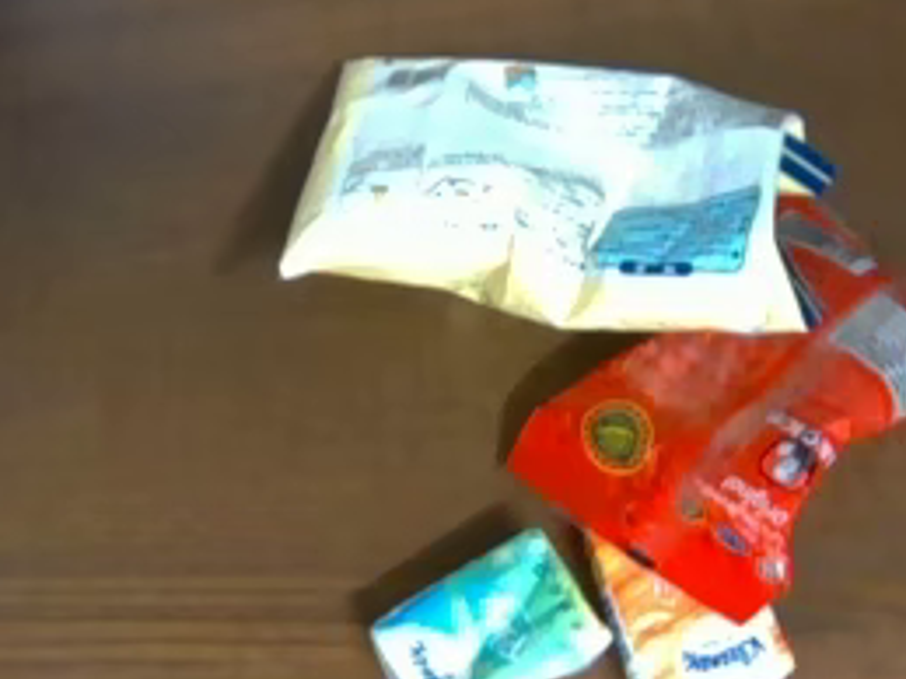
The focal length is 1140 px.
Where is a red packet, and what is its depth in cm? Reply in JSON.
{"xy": [680, 453], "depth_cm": 40.4}
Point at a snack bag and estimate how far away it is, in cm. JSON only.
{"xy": [494, 631], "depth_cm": 41.3}
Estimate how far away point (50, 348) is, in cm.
50.9
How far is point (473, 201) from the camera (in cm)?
42.3
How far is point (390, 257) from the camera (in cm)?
43.4
